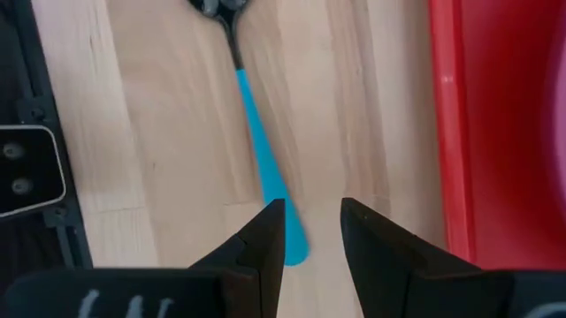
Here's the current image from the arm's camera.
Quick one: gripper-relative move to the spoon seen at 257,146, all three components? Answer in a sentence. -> Relative to the jaws and in their own frame, the spoon seen at 257,146 is 2.5 centimeters to the left, 0.8 centimeters up and 5.6 centimeters forward.
